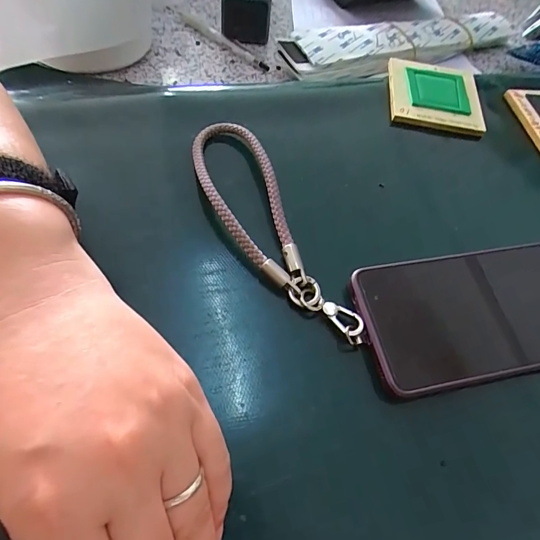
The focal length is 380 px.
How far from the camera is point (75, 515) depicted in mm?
108

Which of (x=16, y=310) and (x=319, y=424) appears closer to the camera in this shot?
(x=16, y=310)

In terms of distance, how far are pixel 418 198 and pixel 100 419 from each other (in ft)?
1.31

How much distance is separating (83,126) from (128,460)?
263mm

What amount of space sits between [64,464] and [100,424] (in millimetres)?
13

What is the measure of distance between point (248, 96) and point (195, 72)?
111 millimetres

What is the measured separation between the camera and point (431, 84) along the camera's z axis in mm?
347

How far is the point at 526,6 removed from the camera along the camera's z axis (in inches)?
22.33

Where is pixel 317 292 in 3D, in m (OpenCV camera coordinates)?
(0.029, 0.014, 0.235)

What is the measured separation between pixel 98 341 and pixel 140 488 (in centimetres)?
5.0

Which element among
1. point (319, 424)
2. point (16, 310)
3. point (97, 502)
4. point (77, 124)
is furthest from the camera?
point (77, 124)

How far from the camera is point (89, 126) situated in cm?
29.5

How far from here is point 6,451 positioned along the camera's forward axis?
4.34 inches

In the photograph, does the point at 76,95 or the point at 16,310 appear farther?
the point at 76,95

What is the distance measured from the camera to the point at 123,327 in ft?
0.48

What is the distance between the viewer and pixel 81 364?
0.418 ft

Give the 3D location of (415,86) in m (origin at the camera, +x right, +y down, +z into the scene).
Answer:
(0.130, -0.164, 0.344)

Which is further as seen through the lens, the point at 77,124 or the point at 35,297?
the point at 77,124

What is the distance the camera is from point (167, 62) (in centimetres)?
40.8

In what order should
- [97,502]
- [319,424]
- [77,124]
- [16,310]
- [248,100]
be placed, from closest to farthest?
[97,502], [16,310], [319,424], [77,124], [248,100]

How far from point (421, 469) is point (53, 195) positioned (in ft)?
0.90

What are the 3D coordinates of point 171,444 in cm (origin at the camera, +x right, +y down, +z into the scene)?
(-3.4, 6.0, 13.2)

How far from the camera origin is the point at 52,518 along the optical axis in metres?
0.11
